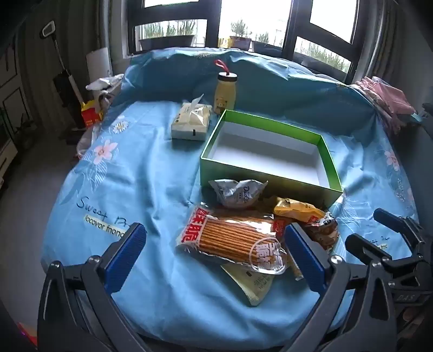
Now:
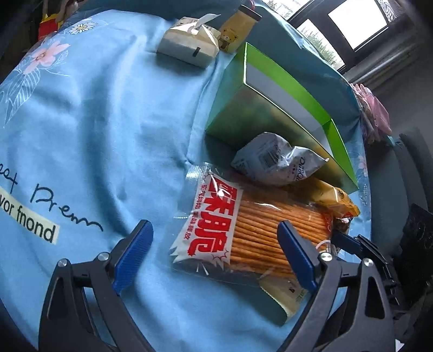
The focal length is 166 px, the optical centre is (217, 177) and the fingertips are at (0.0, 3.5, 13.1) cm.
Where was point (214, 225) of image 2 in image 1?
[193, 229]
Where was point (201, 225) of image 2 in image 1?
[188, 229]
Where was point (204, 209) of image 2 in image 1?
[191, 222]
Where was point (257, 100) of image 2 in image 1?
[210, 164]
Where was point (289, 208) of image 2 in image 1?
[244, 219]
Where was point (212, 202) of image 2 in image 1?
[195, 219]
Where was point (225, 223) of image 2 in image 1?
[198, 227]
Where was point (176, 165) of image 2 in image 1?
[183, 205]
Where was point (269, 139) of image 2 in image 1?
[214, 183]
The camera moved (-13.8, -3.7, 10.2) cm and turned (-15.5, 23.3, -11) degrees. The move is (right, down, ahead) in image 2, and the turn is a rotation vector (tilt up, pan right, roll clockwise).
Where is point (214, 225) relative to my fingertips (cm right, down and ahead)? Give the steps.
Match in image 1: (193, 229)
Lens distortion: small
Corrected for the turn = (193, 229) rotated by (15.5, -23.3, 11) degrees = (111, 174)
Parallax in x = 111 − 214 = -103 px
Pixels from centre = 111 − 217 = -106 px
Depth = (focal length × move right − pixels from centre × move ahead) ÷ parallax = (166 × (-13.8) − (-106) × 10.2) ÷ (-103) = (-2290.8 − (-1081.2)) ÷ (-103) = -1209.6 ÷ (-103) = 11.7 cm
Right of the camera = (x − centre x) × depth ÷ focal length = (214 − 217) × 11.7 ÷ 166 = -0.2 cm
Down from the camera = (y − centre y) × depth ÷ focal length = (225 − 177) × 11.7 ÷ 166 = 3.4 cm
Offset = (right, down, depth) − fingertips = (-0.2, 3.4, 11.7) − (0.0, 3.5, 13.1) = (-0.2, -0.1, -1.4) cm
Between the fingers? yes
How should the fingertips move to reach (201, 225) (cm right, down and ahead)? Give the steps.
Match in image 1: (188, 229)
Lens distortion: small
Corrected for the turn = (188, 229) rotated by (15.5, -23.3, 11) degrees = (105, 173)
Parallax in x = 105 − 201 = -96 px
Pixels from centre = 105 − 217 = -112 px
Depth = (focal length × move right − pixels from centre × move ahead) ÷ parallax = (166 × (-13.8) − (-112) × 10.2) ÷ (-96) = (-2290.8 − (-1142.4)) ÷ (-96) = -1148.4 ÷ (-96) = 12.0 cm
Right of the camera = (x − centre x) × depth ÷ focal length = (201 − 217) × 12.0 ÷ 166 = -1.2 cm
Down from the camera = (y − centre y) × depth ÷ focal length = (225 − 177) × 12.0 ÷ 166 = 3.5 cm
Offset = (right, down, depth) − fingertips = (-1.2, 3.5, 12.0) − (0.0, 3.5, 13.1) = (-1.2, 0.0, -1.1) cm
Between the fingers? yes
